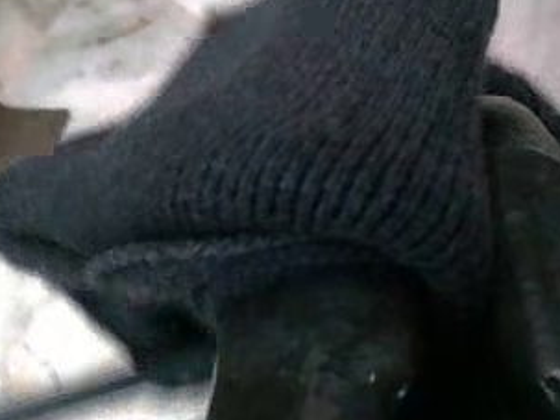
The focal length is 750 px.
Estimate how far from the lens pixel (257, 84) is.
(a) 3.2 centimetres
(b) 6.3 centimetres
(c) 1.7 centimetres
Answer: (b)
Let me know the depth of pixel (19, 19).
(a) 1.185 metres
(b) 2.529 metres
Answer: (a)
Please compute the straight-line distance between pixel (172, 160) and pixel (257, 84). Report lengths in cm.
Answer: 0.9 centimetres
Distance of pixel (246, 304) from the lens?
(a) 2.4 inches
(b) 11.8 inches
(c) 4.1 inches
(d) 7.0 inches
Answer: (a)
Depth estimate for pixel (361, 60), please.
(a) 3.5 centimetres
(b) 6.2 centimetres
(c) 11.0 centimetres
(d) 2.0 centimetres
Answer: (b)
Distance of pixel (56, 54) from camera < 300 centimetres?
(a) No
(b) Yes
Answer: (b)
